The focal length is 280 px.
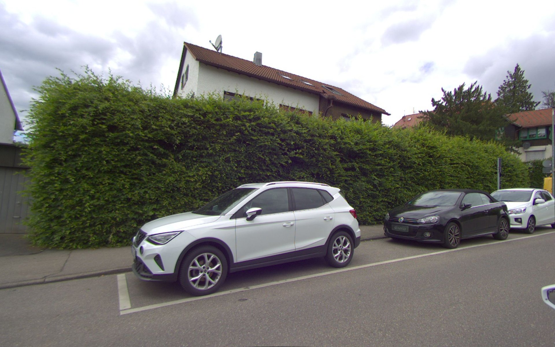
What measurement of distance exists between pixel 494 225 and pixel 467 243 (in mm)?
1750

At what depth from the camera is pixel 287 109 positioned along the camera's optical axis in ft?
31.7

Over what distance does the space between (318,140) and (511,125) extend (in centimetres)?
4262

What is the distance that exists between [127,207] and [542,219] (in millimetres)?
13659

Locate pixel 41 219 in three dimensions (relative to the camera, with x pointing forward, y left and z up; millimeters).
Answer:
(6771, 5656, -1014)

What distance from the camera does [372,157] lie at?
1115 cm

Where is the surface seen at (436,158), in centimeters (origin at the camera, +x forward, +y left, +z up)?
(1290, -712, 73)

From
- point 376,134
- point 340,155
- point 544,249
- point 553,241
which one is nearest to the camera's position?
point 544,249

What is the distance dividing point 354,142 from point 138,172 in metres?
7.64

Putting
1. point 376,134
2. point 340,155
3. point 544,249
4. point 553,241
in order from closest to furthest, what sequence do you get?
point 544,249 → point 553,241 → point 340,155 → point 376,134

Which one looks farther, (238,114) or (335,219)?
(238,114)

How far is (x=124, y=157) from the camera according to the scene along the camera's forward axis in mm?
7172

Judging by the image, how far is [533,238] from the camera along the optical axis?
7998mm

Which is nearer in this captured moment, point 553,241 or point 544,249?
point 544,249

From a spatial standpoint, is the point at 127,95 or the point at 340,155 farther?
the point at 340,155

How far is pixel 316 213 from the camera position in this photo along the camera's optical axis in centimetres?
499

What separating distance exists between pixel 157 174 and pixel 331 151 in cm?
564

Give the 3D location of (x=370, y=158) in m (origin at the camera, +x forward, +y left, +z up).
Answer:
(11.13, -3.54, 0.66)

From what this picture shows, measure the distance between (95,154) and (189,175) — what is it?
2.23 m

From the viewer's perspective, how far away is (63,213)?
6.46 meters

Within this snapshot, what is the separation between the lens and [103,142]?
7083 millimetres

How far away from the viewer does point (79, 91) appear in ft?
23.4

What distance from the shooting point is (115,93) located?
751cm
